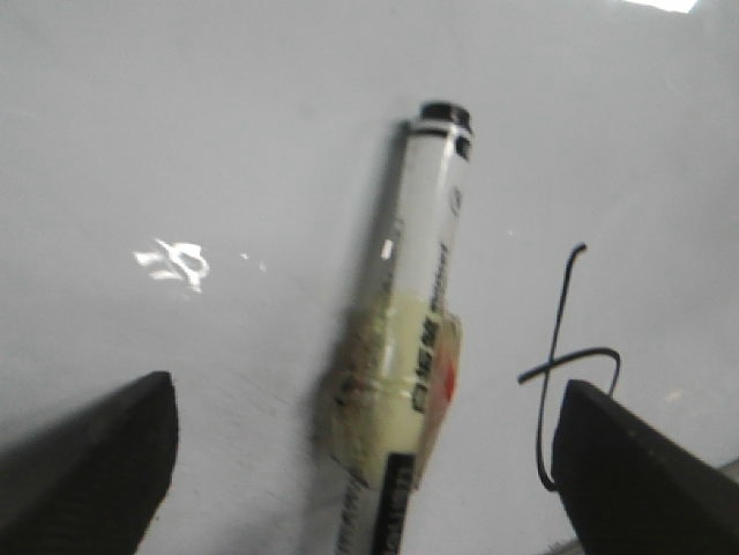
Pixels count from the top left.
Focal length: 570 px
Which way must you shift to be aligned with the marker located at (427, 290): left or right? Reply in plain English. Relative to my fingers, the marker located at (427, 290) is on my right.
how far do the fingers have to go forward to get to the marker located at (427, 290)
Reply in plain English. The marker located at (427, 290) lies ahead of the gripper tips, along the gripper axis, by 0.025 metres.
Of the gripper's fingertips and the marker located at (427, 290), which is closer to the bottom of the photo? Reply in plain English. The gripper's fingertips are closer to the bottom edge than the marker located at (427, 290).
